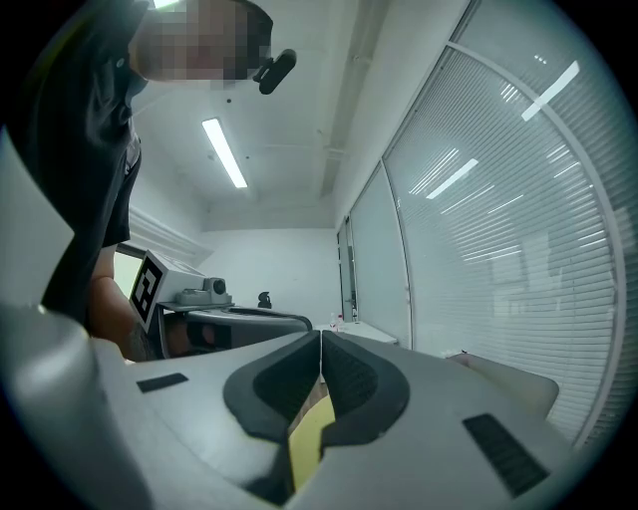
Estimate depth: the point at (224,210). The point at (224,210) sits about 3189 mm away.
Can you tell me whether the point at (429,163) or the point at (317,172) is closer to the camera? I'd say the point at (429,163).
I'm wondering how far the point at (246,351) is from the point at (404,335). I'd say 1301 mm.
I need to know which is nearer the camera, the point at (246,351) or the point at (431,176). The point at (246,351) is the nearer one.
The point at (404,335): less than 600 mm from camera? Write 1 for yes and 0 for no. 0
